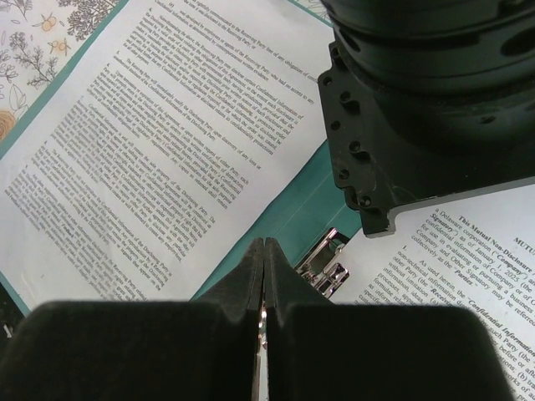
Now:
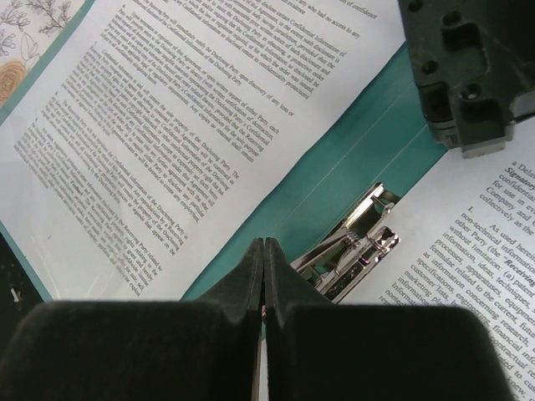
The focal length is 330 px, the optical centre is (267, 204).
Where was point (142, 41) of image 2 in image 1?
[126, 97]
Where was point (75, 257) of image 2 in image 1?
[68, 294]
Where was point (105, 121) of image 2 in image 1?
[93, 169]
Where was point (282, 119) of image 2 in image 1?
[251, 171]
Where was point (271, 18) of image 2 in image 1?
[239, 83]
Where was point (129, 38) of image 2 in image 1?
[113, 94]
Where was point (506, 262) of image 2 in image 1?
[432, 291]
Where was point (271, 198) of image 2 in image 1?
[243, 240]
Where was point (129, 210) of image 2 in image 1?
[118, 251]
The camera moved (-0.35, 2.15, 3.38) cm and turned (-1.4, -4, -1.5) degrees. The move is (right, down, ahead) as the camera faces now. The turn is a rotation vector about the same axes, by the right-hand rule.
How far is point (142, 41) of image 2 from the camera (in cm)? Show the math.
In image 1: (126, 97)
Lens distortion: small
Without the rotation = (126, 97) rotated by (1.4, 4, 1.5) degrees = (154, 88)
Shift in y = 88 − 41 = 47 px
Pixels from centre = 88 − 204 = -116 px
Depth = (focal length × move down − pixels from centre × move ahead) ÷ shift = (330 × 2.15 − (-116) × 3.38) ÷ 47 = (709.5 − (-392.08)) ÷ 47 = 1101.58 ÷ 47 = 23.4 cm
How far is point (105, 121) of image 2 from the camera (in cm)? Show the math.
In image 1: (93, 169)
Lens distortion: small
Without the rotation = (93, 169) rotated by (1.4, 4, 1.5) degrees = (122, 158)
Shift in y = 158 − 121 = 37 px
Pixels from centre = 158 − 204 = -46 px
Depth = (focal length × move down − pixels from centre × move ahead) ÷ shift = (330 × 2.15 − (-46) × 3.38) ÷ 37 = (709.5 − (-155.48)) ÷ 37 = 864.98 ÷ 37 = 23.4 cm
